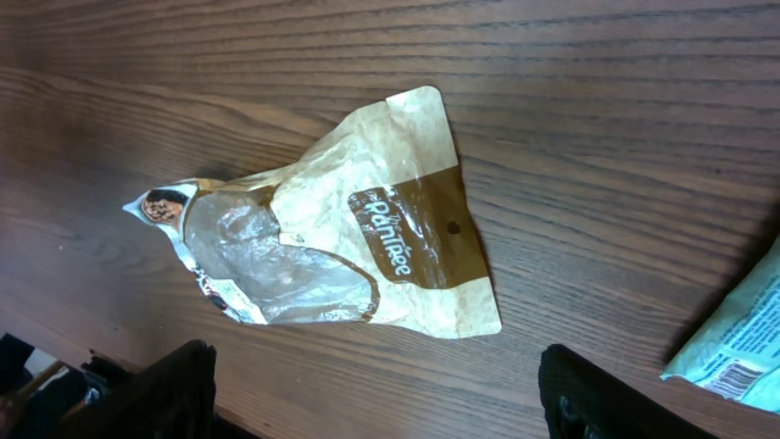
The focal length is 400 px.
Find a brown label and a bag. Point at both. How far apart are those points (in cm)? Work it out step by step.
Brown label: at (412, 217), depth ≈ 21.7 cm
Bag: at (332, 238), depth ≈ 23.3 cm
Difference across the image ≈ 4.8 cm
Depth difference = 23.3 − 21.7 = 1.6 cm
Distance = √(difference across the image² + depth difference²) = √(4.8² + 1.6²) = 5.1 cm
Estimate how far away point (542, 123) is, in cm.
18.9
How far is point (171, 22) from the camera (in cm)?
25.1
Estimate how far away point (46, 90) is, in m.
0.33
